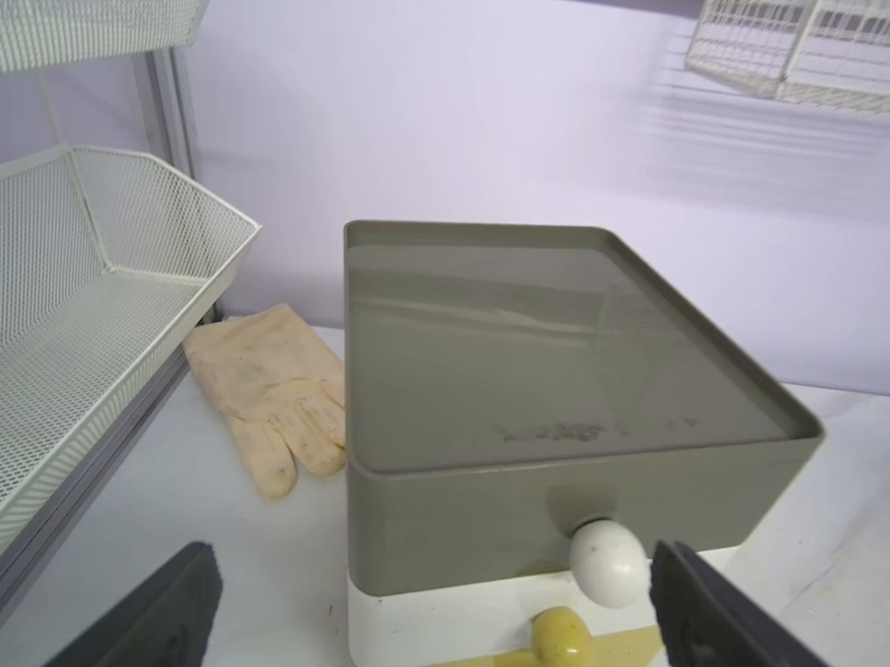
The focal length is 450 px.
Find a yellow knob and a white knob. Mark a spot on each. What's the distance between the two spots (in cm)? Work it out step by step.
Yellow knob: pixel (562, 640), depth ≈ 20.5 cm
White knob: pixel (605, 570), depth ≈ 16.6 cm
Difference in the image plane ≈ 5.2 cm
Depth difference = 20.5 - 16.6 = 3.9 cm
Distance = sqrt(difference in the image plane^2 + depth difference^2) = sqrt(5.2^2 + 3.9^2) = 6.5 cm
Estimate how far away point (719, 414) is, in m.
0.197
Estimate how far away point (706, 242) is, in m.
0.523
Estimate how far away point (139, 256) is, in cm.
36.8
